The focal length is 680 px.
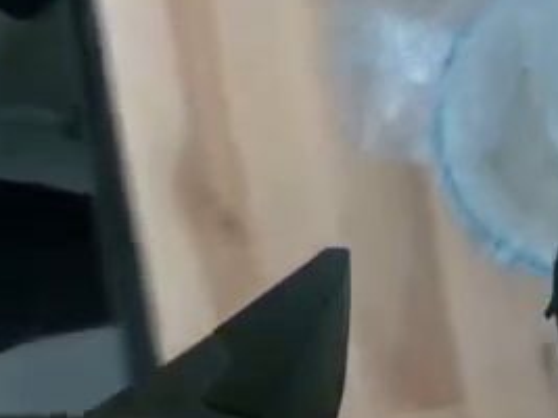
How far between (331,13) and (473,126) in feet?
0.259

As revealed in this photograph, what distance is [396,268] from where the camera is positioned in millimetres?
293

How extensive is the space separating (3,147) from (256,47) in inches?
5.68

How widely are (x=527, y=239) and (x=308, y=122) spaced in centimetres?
10.7

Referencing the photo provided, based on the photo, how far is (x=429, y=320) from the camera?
290mm

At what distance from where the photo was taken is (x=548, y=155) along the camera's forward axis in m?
0.263

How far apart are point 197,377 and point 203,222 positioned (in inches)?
10.18

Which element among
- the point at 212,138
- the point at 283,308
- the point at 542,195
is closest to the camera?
the point at 283,308

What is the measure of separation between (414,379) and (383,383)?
0.014 m

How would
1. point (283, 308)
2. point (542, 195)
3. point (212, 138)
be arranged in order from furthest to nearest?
point (212, 138) > point (542, 195) > point (283, 308)

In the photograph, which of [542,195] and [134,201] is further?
[134,201]

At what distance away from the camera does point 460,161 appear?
277 millimetres

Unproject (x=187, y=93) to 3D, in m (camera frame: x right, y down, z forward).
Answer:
(-0.041, -0.054, 0.319)

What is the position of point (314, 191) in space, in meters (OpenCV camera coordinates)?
(0.017, -0.008, 0.302)

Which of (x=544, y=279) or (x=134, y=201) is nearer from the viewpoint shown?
(x=544, y=279)

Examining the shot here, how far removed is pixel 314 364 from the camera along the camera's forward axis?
7.7 cm

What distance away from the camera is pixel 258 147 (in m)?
0.309

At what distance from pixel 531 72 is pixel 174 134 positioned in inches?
6.45

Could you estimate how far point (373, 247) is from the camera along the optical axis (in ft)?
0.969

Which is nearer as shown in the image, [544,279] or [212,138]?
[544,279]

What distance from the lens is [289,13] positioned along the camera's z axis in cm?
29.6

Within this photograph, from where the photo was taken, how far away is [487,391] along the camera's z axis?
0.934ft

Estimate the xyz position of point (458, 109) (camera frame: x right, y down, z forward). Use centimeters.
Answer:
(7.5, -4.1, 27.4)
